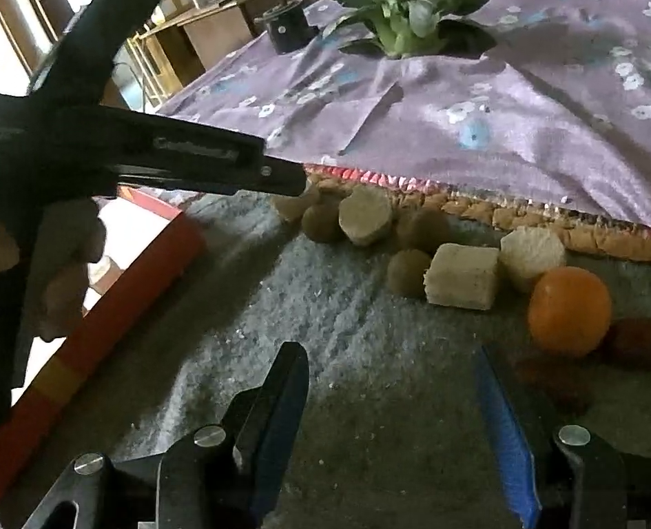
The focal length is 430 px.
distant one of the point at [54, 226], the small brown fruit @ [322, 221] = The small brown fruit @ [322, 221].
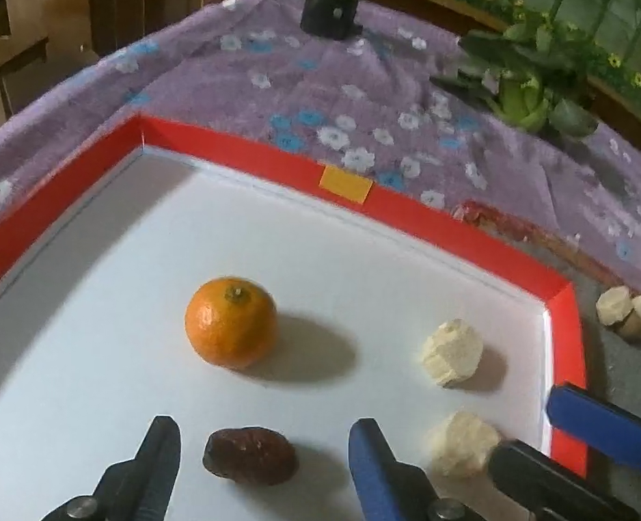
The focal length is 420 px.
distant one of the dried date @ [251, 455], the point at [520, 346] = The point at [520, 346].
